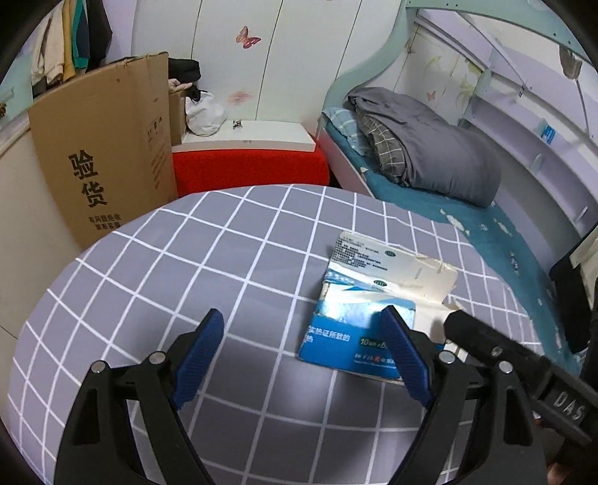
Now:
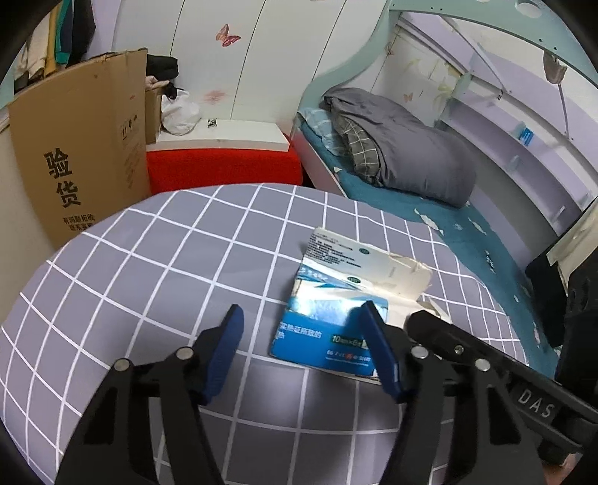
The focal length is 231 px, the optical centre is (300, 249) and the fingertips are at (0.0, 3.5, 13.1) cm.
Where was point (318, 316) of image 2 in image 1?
[346, 320]
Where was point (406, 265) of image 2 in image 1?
[431, 267]
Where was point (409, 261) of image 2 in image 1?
[434, 263]
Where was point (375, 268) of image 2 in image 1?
[401, 271]
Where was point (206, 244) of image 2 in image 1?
[238, 243]
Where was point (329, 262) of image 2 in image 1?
[355, 266]
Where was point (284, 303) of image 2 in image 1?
[316, 303]
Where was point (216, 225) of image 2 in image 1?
[248, 225]
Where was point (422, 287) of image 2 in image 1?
[448, 288]
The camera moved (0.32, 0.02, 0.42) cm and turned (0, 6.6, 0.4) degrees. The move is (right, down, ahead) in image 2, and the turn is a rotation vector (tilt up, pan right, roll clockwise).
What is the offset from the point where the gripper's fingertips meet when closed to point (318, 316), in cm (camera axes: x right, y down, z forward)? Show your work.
Match in image 1: (346, 320)
Lens distortion: small
Corrected for the turn = (346, 320) rotated by (0, -6.6, -0.4) degrees = (319, 319)
Disparity in y = 319 - 316 = 3 px, too small to triangulate
Depth by eye ≈ 11.6 cm
Right of the camera = (x - centre x) · depth / focal length = (318 - 300) · 11.6 / 231 = 0.9 cm
Down from the camera = (y - centre y) · depth / focal length = (316 - 249) · 11.6 / 231 = 3.4 cm
From the fingertips = (right, down, depth) - fingertips = (0.9, 3.4, 11.6) - (0.0, 3.5, 13.1) = (0.9, -0.1, -1.5) cm
Is that point where the fingertips would close? yes
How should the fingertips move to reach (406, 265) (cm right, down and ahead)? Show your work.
Match in image 1: (431, 267)
Lens distortion: too large to triangulate
Depth by eye ≈ 14.1 cm
Right of the camera ≈ 7.0 cm
Down from the camera ≈ 1.1 cm
From the fingertips = (right, down, depth) - fingertips = (7.0, 1.1, 14.1) - (0.0, 3.5, 13.1) = (7.0, -2.4, 1.0) cm
Is that point where the fingertips would close? no
